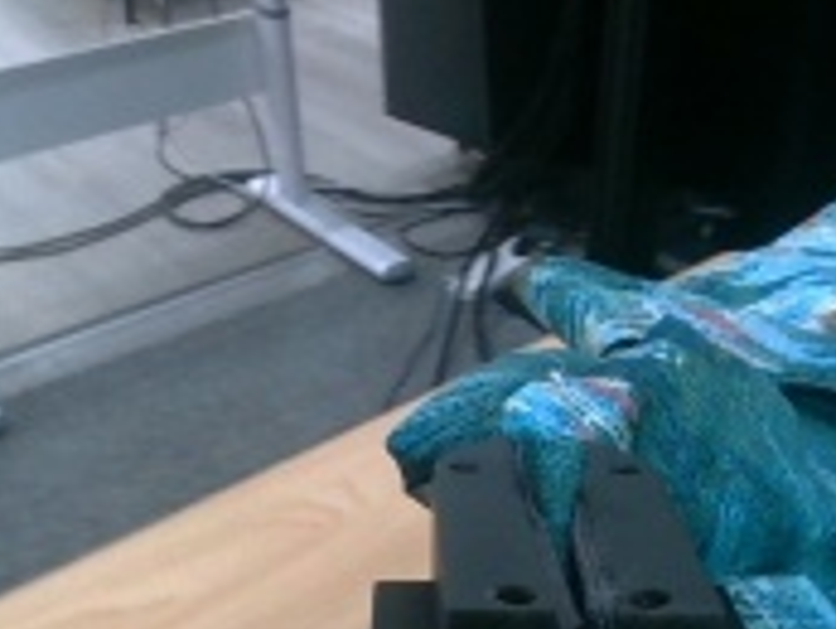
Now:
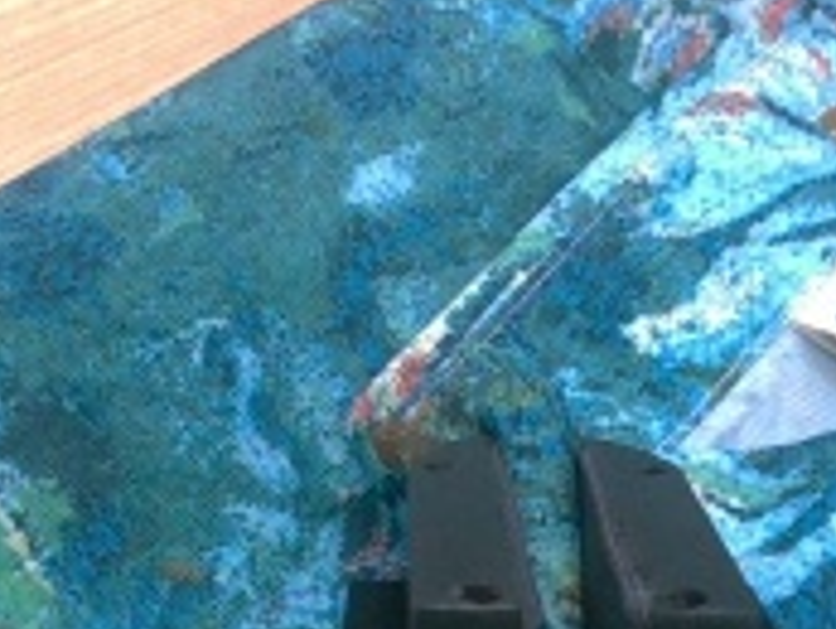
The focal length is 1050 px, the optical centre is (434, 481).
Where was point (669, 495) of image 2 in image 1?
on the gripper
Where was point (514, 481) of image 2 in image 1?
moved
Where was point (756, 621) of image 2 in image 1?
on the gripper
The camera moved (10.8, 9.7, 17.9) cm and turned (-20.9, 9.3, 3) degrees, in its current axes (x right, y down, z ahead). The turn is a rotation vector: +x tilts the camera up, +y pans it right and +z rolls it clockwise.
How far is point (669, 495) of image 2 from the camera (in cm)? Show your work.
Match in image 1: it moves with the camera, so can't triangulate
Depth ≈ 9.4 cm
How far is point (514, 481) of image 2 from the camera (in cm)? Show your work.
Match in image 1: it moved, so can't triangulate
Depth ≈ 10.4 cm
